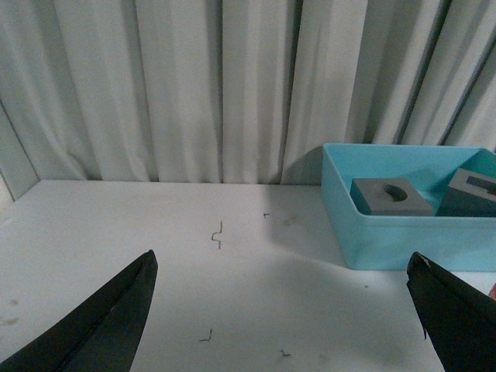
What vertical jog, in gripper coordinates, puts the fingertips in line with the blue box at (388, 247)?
Down: 20.4 cm

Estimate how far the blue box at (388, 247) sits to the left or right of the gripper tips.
Right: 18.1 cm

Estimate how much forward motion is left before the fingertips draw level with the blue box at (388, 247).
About 24.3 cm

